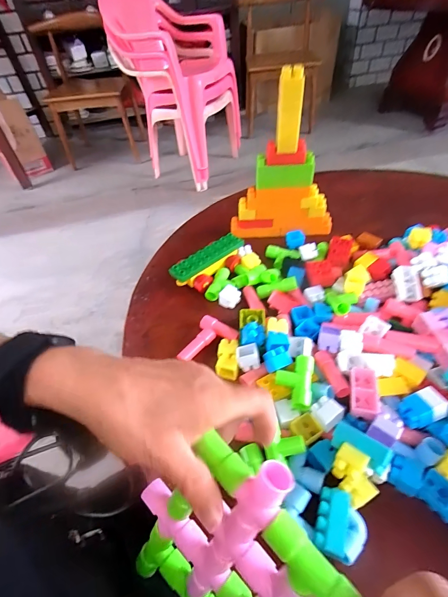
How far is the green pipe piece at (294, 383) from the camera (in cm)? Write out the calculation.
Edges: (301, 355), (301, 410)
Actual size ≈ 6.0 cm
Size in pixels = 410 - 355 = 55 px
Focal length ≈ 320 px
Distance = focal length * actual size / size in pixels = 320 * 6.0 / 55 = 34.9 cm
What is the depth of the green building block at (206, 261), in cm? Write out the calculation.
Edges: (173, 277), (239, 238)
Actual size ≈ 12.1 cm
Size in pixels = sqrt((239 - 173)^2 + (277 - 238)^2) = 77 px
Distance = focal length * actual size / size in pixels = 320 * 12.1 / 77 = 50.3 cm
